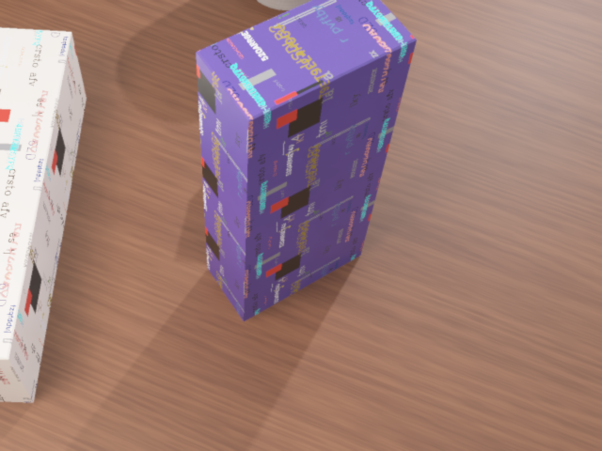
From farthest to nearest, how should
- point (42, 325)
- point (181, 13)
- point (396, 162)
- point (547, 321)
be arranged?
point (181, 13) → point (396, 162) → point (547, 321) → point (42, 325)

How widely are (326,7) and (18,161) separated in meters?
0.205

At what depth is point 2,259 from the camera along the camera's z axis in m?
0.463

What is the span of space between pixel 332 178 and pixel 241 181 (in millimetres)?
59

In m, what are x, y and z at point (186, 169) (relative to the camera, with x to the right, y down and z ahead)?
(-0.073, -0.036, 0.576)

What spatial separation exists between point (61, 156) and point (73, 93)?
0.158ft

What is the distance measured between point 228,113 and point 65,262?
0.685 ft

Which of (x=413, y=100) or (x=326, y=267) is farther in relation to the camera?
(x=413, y=100)

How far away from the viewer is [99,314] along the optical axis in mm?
522

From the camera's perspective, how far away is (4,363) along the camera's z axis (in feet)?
1.450

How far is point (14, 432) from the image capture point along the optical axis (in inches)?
19.09

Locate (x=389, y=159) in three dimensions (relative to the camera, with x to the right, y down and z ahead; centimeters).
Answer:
(5.8, -4.3, 59.0)

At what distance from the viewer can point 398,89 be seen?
0.410 metres

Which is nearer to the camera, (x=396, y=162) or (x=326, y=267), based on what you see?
(x=326, y=267)

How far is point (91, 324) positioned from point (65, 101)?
133 millimetres

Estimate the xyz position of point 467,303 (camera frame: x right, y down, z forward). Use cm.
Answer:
(9.9, 4.7, 54.1)

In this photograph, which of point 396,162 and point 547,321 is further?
point 396,162

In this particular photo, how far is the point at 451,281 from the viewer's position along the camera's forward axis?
548mm

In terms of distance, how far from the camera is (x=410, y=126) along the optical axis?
60.4 cm

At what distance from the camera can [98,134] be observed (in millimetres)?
585

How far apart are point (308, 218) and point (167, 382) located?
127 millimetres

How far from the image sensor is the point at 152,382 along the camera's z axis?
1.653ft

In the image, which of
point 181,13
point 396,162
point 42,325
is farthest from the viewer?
point 181,13
